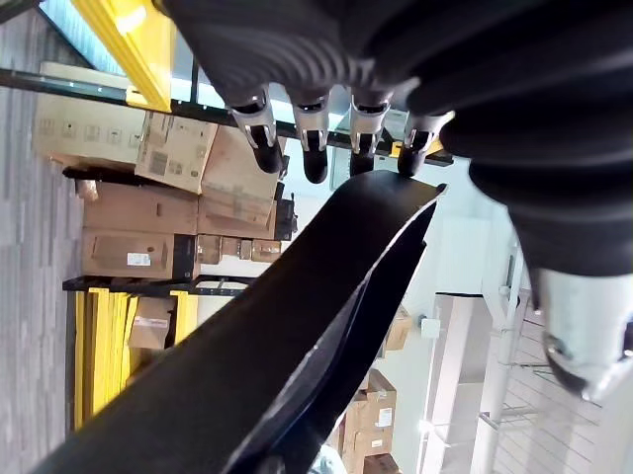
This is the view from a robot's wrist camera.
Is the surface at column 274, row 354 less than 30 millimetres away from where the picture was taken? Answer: no
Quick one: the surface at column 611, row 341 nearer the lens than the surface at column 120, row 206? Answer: yes
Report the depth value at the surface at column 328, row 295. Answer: 95 millimetres
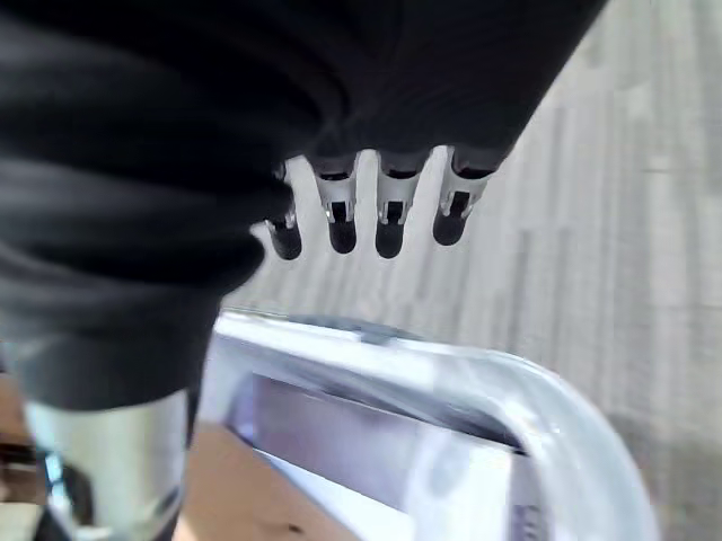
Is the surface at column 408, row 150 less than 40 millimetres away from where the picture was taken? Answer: no
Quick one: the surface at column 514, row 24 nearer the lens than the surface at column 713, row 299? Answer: yes
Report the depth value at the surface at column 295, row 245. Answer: 214 millimetres
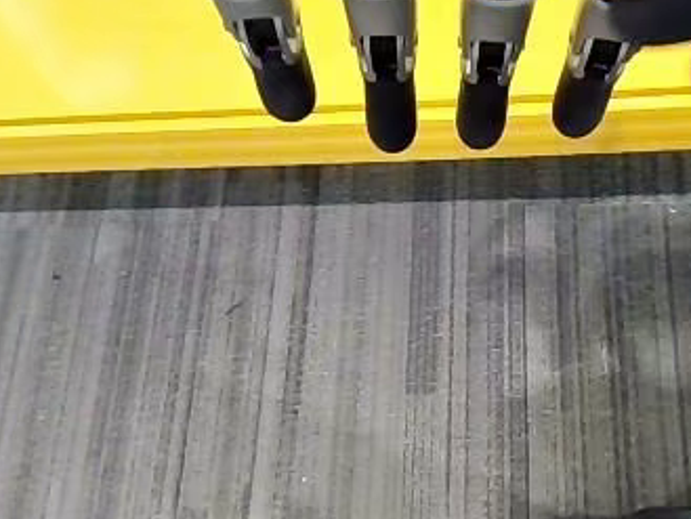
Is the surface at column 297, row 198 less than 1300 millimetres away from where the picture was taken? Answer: yes
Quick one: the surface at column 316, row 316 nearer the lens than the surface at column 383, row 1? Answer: no
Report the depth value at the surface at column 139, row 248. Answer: 656 millimetres
